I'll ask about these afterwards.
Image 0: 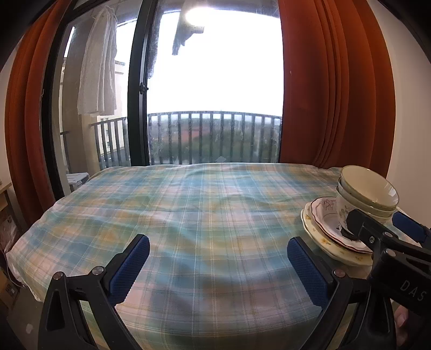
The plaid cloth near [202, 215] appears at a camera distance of 32.7 cm.
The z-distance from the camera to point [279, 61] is 58.7 cm.
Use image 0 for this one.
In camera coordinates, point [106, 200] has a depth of 35.5 cm.
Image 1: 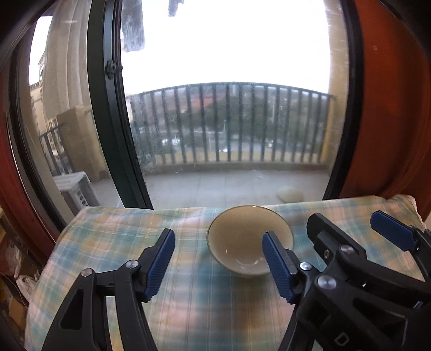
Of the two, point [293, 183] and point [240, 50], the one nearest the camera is point [240, 50].
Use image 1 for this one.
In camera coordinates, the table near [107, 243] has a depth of 28.2 cm.
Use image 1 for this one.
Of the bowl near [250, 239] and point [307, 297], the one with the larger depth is the bowl near [250, 239].
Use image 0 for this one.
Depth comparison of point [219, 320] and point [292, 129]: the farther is point [292, 129].
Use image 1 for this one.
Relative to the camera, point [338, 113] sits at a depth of 36.9 cm.
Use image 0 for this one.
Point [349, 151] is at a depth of 60.4 cm.
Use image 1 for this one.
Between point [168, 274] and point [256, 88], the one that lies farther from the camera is point [256, 88].
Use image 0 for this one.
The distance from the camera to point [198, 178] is 51.7 cm.
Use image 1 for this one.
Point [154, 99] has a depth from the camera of 39.2 cm.
